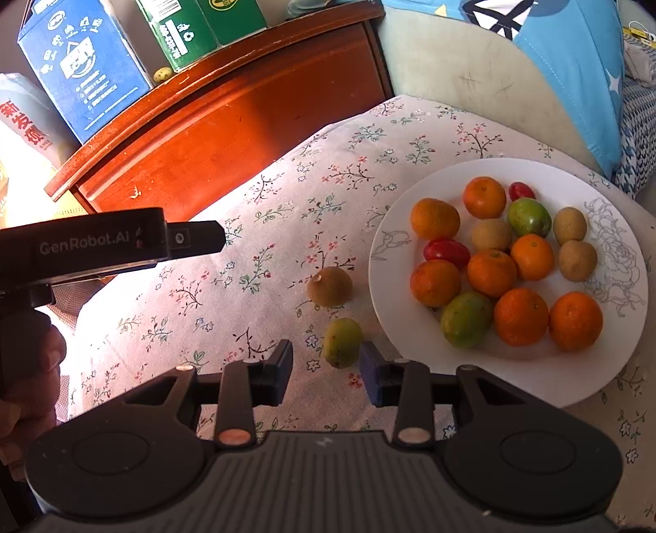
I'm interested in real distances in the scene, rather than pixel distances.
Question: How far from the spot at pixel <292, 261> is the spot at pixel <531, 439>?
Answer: The actual distance between the spot at pixel <531, 439> and the spot at pixel <292, 261> is close to 0.227m.

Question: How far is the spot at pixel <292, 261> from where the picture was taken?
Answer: The spot at pixel <292, 261> has a depth from the camera of 0.258m.

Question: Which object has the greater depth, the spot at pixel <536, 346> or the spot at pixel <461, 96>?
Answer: Out of the spot at pixel <536, 346> and the spot at pixel <461, 96>, the one further from the camera is the spot at pixel <461, 96>.

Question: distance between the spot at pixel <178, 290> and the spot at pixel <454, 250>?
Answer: The spot at pixel <178, 290> and the spot at pixel <454, 250> sit about 0.258m from each other.

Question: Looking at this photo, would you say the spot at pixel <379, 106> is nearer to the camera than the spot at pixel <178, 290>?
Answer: no

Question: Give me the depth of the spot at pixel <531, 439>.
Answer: The spot at pixel <531, 439> sits 0.047m from the camera.

